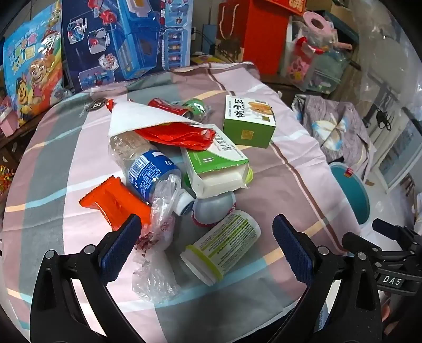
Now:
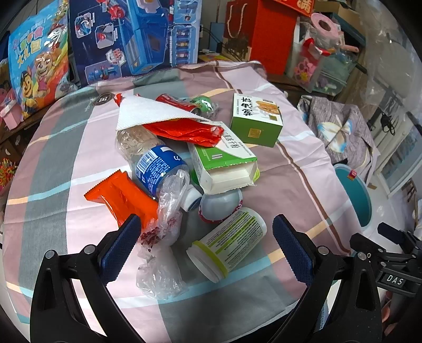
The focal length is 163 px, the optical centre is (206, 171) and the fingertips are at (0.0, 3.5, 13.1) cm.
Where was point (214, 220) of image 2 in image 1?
[207, 223]
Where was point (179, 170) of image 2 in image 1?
[170, 174]
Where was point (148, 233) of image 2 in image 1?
[142, 239]
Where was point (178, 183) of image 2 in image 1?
[169, 188]
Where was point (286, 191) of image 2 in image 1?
[281, 192]
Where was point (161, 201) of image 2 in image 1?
[153, 206]
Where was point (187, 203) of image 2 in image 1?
[179, 207]
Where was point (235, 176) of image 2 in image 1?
[228, 179]
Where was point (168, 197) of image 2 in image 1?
[160, 202]
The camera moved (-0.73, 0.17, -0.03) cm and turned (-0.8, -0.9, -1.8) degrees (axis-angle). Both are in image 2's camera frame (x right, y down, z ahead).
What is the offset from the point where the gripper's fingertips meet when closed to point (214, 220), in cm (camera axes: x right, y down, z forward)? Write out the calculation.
In image 1: (207, 223)
Lens distortion: small
With the camera's turn undone = (207, 223) rotated by (0.8, 0.9, 1.8) degrees = (208, 221)
Parallax in x = 208 - 214 = -6 px, too small to triangulate
Depth by eye ≈ 20.5 cm
Right of the camera ≈ 1.1 cm
Down from the camera ≈ 6.4 cm
From the fingertips = (right, down, depth) - fingertips = (1.1, 6.4, 20.5) - (0.0, 3.5, 13.1) = (1.1, 2.9, 7.4) cm
Would the fingertips close on that exact spot? no
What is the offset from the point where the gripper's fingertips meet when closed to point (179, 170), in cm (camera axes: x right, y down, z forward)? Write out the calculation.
In image 1: (170, 174)
Lens distortion: small
With the camera's turn undone = (170, 174) rotated by (0.8, 0.9, 1.8) degrees = (173, 171)
Parallax in x = 173 - 179 = -6 px, too small to triangulate
Depth by eye ≈ 19.2 cm
Right of the camera = (x - centre x) × depth / focal length = (179 - 206) × 19.2 / 163 = -3.2 cm
Down from the camera = (y - centre y) × depth / focal length = (170 - 171) × 19.2 / 163 = -0.1 cm
From the fingertips = (right, down, depth) - fingertips = (-3.2, -0.1, 19.2) - (0.0, 3.5, 13.1) = (-3.2, -3.6, 6.1) cm
Would the fingertips close on that exact spot? no
